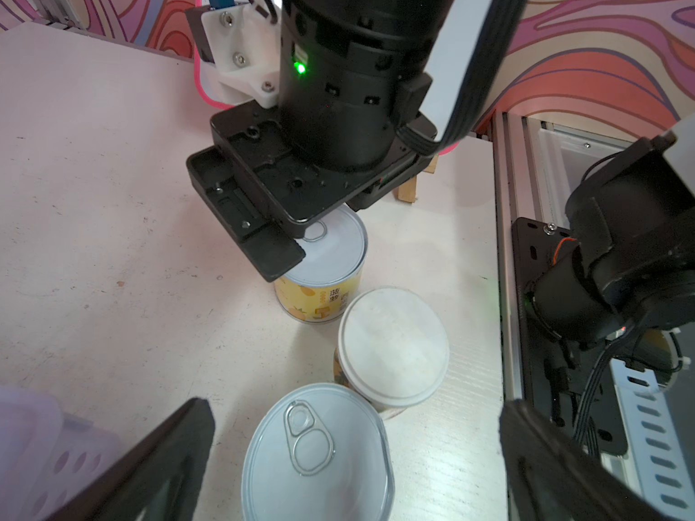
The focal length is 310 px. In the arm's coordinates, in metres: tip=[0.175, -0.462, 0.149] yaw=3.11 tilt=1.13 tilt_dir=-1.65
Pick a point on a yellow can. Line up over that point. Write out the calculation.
Yellow can: at (315, 291)
Going straight down, the gripper lands at: (339, 445)
Gap right in the image ≈ -0.020 m
Gap up in the image ≈ 0.085 m
Image right, in the arm's axes = (cos(yaw), sin(yaw)) = (cos(3.11), sin(3.11)) = (-1.000, 0.032)
Image up, in the arm's axes = (-sin(yaw), cos(yaw)) = (-0.032, -1.000)
Move = gap right · image right + gap up · image up = -0.020 · (-1.000, 0.032) + 0.085 · (-0.032, -1.000) = (0.017, -0.086) m
Goal = tip + move = (0.175, -0.462) + (0.017, -0.086) = (0.192, -0.548) m
Length of the move = √(0.017² + (-0.086)²) = 0.088 m
Lined up before the move (within 0.02 m)? 0.088 ≥ 0.02, so no
